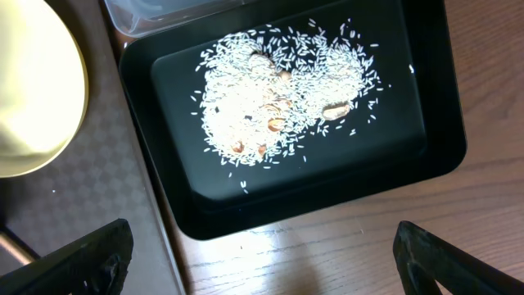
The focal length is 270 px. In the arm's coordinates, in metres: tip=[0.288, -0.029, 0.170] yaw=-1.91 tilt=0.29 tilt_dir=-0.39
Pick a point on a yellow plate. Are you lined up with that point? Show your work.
Yellow plate: pixel (42, 66)
Spot straight below the gripper: (258, 156)
Offset right in the image ≈ -0.208 m
Offset up in the image ≈ 0.089 m
Image right, in the arm's axes = (cos(yaw), sin(yaw)) = (cos(-1.91), sin(-1.91)) = (-0.333, -0.943)
Image up, in the arm's axes = (-sin(yaw), cos(yaw)) = (0.943, -0.333)
Move = offset right × image right + offset up × image up = -0.208 × (-0.333, -0.943) + 0.089 × (0.943, -0.333) = (0.153, 0.167) m
Target = tip + move = (0.288, -0.029) + (0.153, 0.167) = (0.441, 0.138) m
Length of the move = √(0.153² + 0.167²) = 0.226 m
Lined up (within 0.02 m)? 0.226 ≥ 0.02, so no
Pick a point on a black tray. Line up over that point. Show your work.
Black tray: pixel (406, 148)
Spot straight below the gripper: (258, 156)
Offset right in the image ≈ 0.153 m
Offset up in the image ≈ 0.008 m
Image right, in the arm's axes = (cos(yaw), sin(yaw)) = (cos(-1.91), sin(-1.91)) = (-0.333, -0.943)
Image up, in the arm's axes = (-sin(yaw), cos(yaw)) = (0.943, -0.333)
Move = offset right × image right + offset up × image up = 0.153 × (-0.333, -0.943) + 0.008 × (0.943, -0.333) = (-0.043, -0.147) m
Target = tip + move = (0.288, -0.029) + (-0.043, -0.147) = (0.245, -0.176) m
Length of the move = √((-0.043)² + (-0.147)²) = 0.153 m
Already lined up (within 0.02 m)? 0.153 ≥ 0.02, so no
